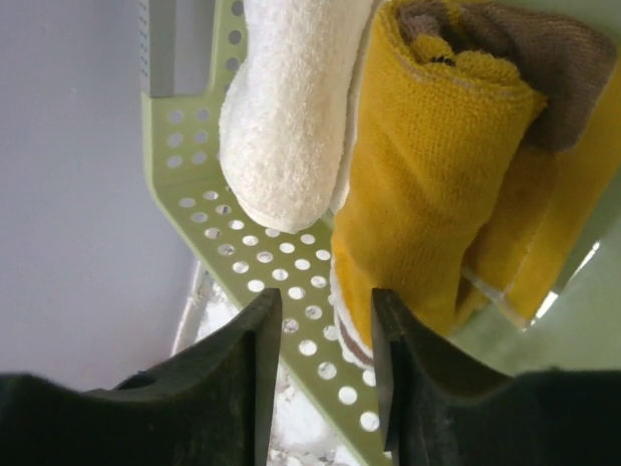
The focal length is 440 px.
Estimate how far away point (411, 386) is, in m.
0.071
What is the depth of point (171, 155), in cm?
25.7
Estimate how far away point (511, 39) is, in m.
0.141
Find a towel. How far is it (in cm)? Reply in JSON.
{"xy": [449, 104], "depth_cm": 11.8}
